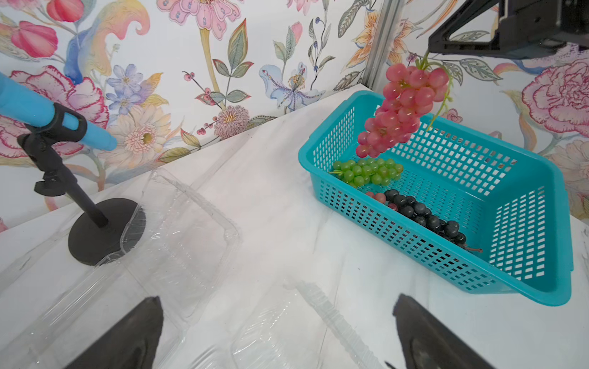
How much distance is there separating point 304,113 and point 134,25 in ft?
1.315

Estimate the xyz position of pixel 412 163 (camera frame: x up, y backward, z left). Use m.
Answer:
(0.041, -0.520, -0.246)

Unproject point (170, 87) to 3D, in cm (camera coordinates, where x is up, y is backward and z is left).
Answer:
(16.2, -40.9, 22.1)

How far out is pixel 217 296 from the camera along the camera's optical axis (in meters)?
0.342

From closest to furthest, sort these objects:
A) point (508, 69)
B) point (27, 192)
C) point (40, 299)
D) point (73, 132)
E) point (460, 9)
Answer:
point (460, 9)
point (73, 132)
point (40, 299)
point (27, 192)
point (508, 69)

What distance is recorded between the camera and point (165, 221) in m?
0.406

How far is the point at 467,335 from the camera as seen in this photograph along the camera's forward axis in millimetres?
344

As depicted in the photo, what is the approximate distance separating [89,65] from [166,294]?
0.326m

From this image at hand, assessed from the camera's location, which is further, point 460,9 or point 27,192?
point 27,192

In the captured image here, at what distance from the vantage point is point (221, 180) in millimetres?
471

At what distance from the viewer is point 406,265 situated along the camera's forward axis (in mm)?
397

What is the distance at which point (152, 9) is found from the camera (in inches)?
12.90

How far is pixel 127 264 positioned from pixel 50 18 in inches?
12.65

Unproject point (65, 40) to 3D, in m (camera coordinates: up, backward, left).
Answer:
(0.176, -0.289, 0.300)

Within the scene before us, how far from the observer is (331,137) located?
1.493ft

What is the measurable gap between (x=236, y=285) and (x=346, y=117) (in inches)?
13.85

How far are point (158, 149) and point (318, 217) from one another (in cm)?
34.1

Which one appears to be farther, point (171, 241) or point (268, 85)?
point (268, 85)

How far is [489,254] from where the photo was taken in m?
0.403

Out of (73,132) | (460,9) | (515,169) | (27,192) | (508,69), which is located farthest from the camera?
(508,69)

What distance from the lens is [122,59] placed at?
341 millimetres

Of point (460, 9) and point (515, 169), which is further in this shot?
point (515, 169)

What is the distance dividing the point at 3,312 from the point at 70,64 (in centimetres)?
32.7
